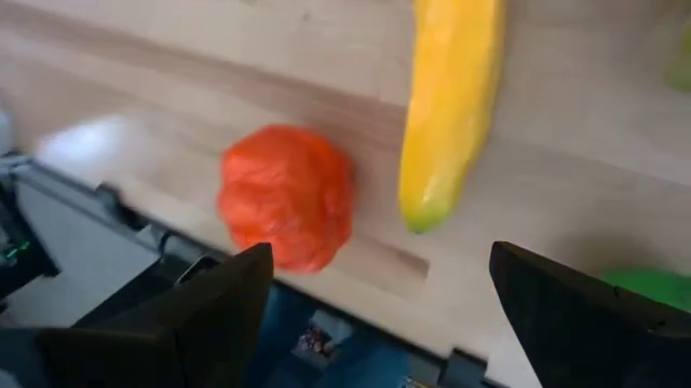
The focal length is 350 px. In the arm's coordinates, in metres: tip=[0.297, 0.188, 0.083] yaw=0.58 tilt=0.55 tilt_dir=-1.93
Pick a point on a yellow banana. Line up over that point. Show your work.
Yellow banana: pixel (459, 41)
Going straight down, the gripper lands at: (428, 169)
Error right in the picture ≈ 0.002 m
Error up in the picture ≈ 0.051 m
Picture right, in the arm's axes = (cos(yaw), sin(yaw)) = (cos(0.58), sin(0.58)) = (0.836, 0.548)
Picture up, in the arm's axes = (-sin(yaw), cos(yaw)) = (-0.548, 0.836)
Move = error right × picture right + error up × picture up = 0.002 × (0.836, 0.548) + 0.051 × (-0.548, 0.836) = (-0.026, 0.044) m
New position = tip + move = (0.297, 0.188) + (-0.026, 0.044) = (0.271, 0.232) m
Length of the move = √((-0.026)² + 0.044²) = 0.051 m
Lined up before the move (within 0.02 m)? 0.051 ≥ 0.02, so no
